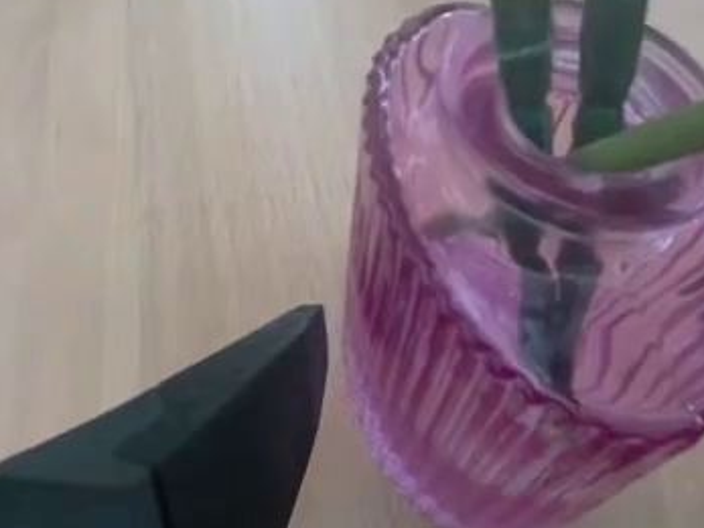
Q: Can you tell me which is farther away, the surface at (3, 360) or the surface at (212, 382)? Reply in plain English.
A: The surface at (3, 360) is further away.
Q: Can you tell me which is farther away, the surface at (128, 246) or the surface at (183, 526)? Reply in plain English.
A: The surface at (128, 246) is further away.
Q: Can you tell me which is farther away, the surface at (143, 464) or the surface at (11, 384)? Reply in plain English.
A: The surface at (11, 384) is further away.
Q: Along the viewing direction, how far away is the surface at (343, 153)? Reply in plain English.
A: Roughly 6.2 inches.
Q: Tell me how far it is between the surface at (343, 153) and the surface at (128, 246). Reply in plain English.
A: Approximately 7.2 inches.
